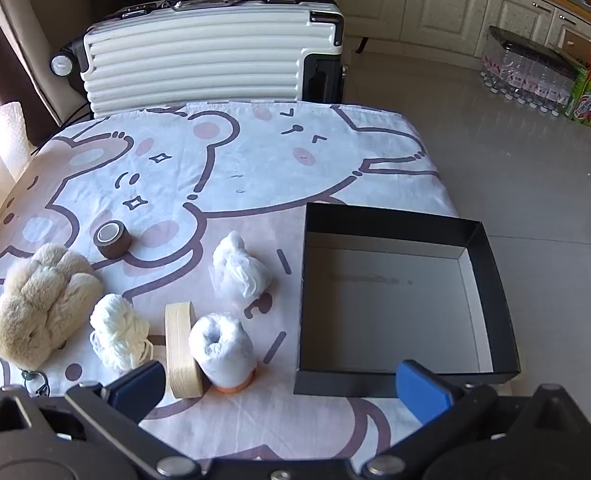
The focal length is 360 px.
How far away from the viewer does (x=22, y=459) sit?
4.3 cm

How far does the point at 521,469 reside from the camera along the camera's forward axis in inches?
1.81

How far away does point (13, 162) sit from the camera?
0.427 metres

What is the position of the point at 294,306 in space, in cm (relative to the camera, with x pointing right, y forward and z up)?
(-0.1, 36.5, -6.9)

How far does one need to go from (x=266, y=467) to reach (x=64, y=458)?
0.038 meters

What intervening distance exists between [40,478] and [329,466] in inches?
2.07

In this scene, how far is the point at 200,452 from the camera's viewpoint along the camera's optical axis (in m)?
0.245

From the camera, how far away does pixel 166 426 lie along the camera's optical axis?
253 mm

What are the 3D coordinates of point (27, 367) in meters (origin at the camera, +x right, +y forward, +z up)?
(-0.248, 0.248, -0.109)

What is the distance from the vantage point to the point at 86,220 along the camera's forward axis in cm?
39.3

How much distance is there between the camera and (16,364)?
24.4cm

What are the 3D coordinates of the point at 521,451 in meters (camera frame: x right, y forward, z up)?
(0.046, 0.051, -0.040)

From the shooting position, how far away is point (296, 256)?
40.6cm

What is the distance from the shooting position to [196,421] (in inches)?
10.43
